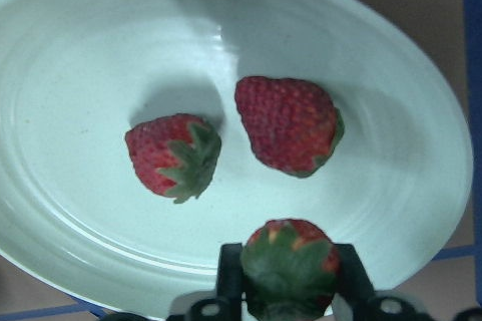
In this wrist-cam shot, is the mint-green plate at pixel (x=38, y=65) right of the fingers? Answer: no
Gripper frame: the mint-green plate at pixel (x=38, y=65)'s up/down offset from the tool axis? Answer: 67 mm up
